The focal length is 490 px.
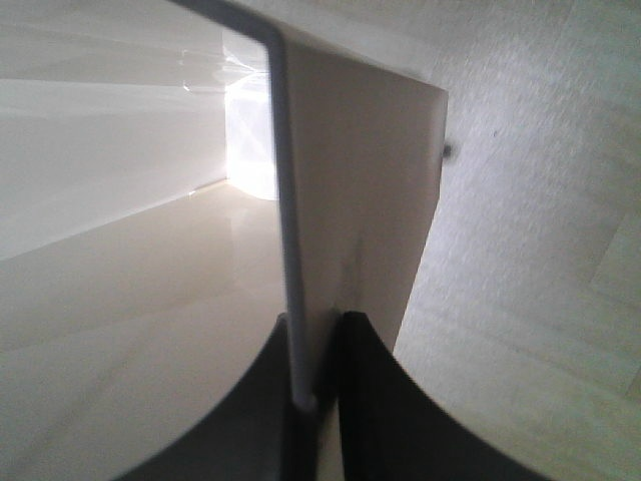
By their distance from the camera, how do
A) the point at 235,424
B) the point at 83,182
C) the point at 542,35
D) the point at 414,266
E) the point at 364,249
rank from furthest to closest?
1. the point at 542,35
2. the point at 83,182
3. the point at 414,266
4. the point at 364,249
5. the point at 235,424

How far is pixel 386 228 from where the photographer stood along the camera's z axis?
0.147 meters

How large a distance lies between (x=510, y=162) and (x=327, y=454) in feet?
2.411

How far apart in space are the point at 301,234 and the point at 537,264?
0.768 m

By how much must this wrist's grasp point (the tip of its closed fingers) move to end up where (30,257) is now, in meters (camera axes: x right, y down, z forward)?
(-0.214, -0.007, 0.246)

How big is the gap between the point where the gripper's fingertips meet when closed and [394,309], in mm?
93

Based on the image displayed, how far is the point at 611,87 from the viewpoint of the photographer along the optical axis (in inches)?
28.14

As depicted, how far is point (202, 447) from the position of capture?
66mm

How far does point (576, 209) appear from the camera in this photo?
0.744 m

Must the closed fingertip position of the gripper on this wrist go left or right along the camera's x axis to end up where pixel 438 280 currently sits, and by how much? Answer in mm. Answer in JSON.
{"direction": "right", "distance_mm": 187}

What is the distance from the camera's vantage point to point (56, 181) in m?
0.378

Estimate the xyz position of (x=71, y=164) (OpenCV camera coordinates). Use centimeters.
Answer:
(-19.4, -4.7, 38.6)

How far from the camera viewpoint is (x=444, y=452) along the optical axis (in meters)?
0.065

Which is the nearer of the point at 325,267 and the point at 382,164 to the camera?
the point at 325,267

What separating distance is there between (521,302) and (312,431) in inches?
30.19

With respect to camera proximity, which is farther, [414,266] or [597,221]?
[597,221]

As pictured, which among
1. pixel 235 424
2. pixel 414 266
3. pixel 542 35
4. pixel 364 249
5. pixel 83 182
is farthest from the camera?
pixel 542 35

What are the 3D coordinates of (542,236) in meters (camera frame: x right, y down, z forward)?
(0.335, 0.018, 0.759)

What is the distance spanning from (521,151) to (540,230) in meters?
0.124

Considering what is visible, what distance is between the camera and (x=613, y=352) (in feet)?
2.488

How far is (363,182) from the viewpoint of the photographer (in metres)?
0.113

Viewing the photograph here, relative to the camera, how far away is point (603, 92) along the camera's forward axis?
2.355 ft

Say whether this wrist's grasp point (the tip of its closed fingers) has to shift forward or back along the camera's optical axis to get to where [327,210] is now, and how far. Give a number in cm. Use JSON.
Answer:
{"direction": "back", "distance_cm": 3.2}

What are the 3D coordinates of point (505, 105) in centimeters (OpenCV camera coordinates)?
(27.4, -17.9, 74.6)

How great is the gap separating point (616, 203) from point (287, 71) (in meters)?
0.797

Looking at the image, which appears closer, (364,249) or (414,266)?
(364,249)

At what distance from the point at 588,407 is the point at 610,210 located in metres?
0.306
